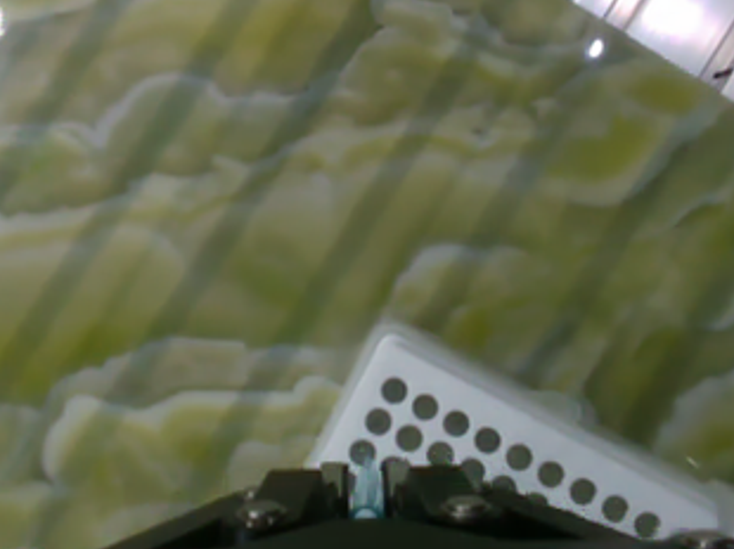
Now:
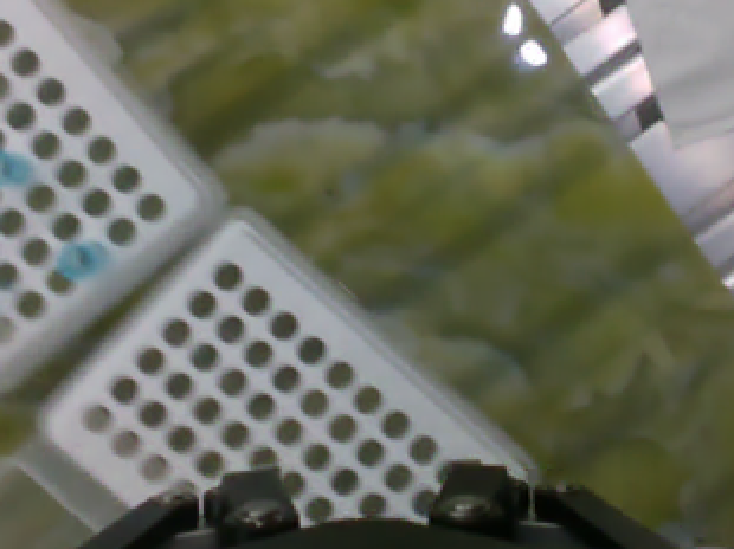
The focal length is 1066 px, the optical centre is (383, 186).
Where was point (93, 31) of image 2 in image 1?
[500, 373]
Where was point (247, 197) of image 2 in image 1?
[701, 469]
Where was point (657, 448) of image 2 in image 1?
out of view
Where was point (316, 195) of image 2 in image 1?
out of view
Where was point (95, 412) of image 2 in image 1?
out of view
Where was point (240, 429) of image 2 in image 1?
out of view
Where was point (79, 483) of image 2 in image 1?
out of view
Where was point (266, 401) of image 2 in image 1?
out of view
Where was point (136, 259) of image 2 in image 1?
out of view
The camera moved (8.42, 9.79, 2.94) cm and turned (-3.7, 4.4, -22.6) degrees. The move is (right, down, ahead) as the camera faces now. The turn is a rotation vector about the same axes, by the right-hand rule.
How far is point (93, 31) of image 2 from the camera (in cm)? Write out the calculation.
Match in image 1: (500, 373)
Lens distortion: small
Corrected for the turn = (500, 373) rotated by (3.7, -4.4, 22.6) degrees = (353, 318)
Shift in y = 318 − 31 = 287 px
Pixels from centre = 318 − 186 = 132 px
Depth = (focal length × move down − pixels from centre × move ahead) ÷ shift = (1066 × 9.79 − 132 × 2.94) ÷ 287 = (10436.14 − 388.08) ÷ 287 = 10048.06 ÷ 287 = 35.0 cm
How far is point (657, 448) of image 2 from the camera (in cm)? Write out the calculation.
Match in image 1: out of view, so can't triangulate
Depth ≈ 36.3 cm
